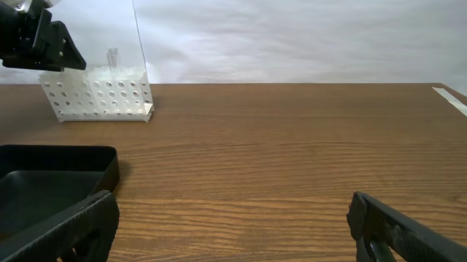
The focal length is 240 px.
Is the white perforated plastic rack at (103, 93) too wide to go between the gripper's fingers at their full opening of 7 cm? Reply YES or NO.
YES.
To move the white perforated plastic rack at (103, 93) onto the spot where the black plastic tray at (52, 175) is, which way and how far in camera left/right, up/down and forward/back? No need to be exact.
2 cm left / 13 cm down / 9 cm back.
